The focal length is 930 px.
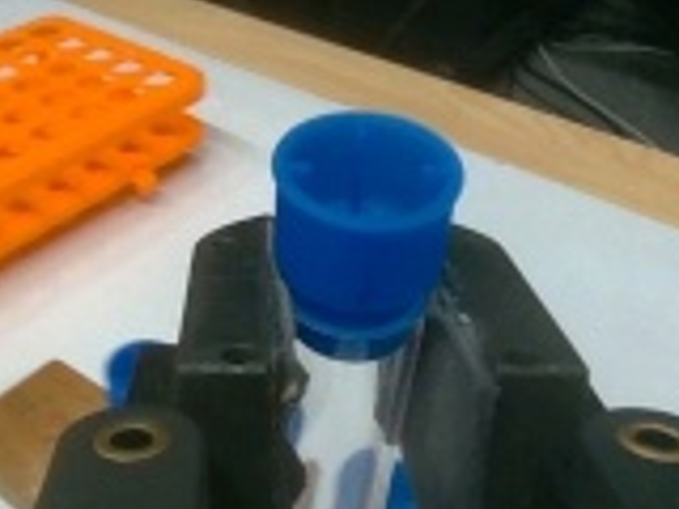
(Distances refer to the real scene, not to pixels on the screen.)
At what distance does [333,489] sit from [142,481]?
0.033m

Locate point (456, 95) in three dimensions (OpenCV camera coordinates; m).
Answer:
(0.070, -0.098, 0.576)

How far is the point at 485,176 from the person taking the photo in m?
0.469

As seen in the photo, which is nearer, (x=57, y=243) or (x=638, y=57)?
(x=57, y=243)

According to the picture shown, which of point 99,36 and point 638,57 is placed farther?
point 638,57

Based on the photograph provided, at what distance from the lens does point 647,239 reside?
430 mm

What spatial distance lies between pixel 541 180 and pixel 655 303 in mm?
97

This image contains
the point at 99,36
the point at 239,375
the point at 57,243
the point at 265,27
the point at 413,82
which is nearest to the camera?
the point at 239,375

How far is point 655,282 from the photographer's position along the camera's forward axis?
406 millimetres

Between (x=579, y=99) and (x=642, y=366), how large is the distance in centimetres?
160.0

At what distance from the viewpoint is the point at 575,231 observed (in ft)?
1.423

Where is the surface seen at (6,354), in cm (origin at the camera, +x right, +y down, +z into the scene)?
(-13.2, 4.0, 35.5)

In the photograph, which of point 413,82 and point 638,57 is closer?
point 413,82

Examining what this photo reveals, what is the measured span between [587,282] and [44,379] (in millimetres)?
252

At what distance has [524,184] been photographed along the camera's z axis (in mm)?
463

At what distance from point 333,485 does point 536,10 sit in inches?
78.54

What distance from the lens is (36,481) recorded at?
0.201 m

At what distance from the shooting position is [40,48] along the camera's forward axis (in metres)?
0.472

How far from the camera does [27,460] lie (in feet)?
0.677

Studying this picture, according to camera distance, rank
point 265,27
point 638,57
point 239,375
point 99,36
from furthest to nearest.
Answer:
point 638,57 > point 265,27 > point 99,36 > point 239,375

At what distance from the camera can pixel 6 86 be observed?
1.420ft

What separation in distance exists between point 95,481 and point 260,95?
18.95 inches

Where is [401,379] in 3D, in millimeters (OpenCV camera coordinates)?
(6, 12, 89)
